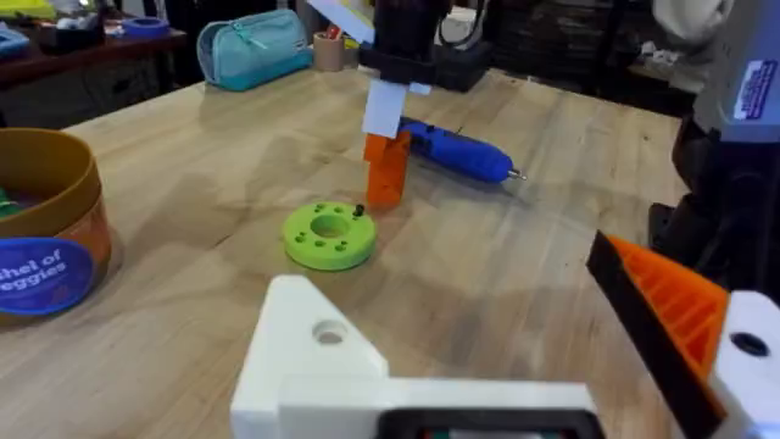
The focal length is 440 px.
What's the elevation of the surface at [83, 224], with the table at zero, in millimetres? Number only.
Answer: 62
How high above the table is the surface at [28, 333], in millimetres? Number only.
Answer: 0
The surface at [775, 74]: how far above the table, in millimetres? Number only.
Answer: 214
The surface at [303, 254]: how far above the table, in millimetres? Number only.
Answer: 17
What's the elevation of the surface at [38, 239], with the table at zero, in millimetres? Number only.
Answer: 73
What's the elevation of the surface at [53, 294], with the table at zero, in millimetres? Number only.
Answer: 23
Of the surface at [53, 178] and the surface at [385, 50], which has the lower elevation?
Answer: surface at [53, 178]
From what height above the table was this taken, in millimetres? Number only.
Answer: 278
